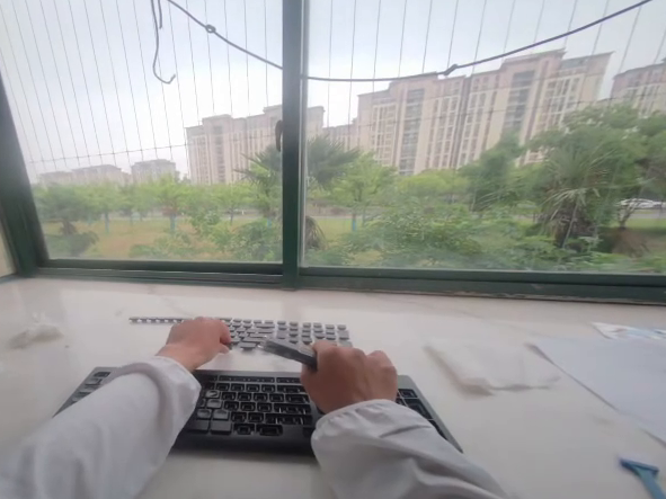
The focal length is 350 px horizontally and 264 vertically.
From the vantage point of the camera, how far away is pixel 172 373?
1.038 feet

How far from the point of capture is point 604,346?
0.661 m

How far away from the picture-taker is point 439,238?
555.4 centimetres

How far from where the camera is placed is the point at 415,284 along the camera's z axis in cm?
96.3

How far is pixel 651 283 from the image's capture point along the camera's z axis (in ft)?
3.183

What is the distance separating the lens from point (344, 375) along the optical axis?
350 millimetres

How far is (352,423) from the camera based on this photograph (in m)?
0.295

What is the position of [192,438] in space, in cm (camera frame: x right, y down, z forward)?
(-13.5, 25.4, 30.6)

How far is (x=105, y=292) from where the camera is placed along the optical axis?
0.814 m

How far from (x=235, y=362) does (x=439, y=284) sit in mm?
618

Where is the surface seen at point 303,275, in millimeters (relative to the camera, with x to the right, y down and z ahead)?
(-77, 88, 938)

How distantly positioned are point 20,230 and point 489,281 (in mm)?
1383

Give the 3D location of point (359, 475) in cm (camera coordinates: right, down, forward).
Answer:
(2.3, 23.5, 27.0)

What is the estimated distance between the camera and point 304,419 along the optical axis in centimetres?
36.7
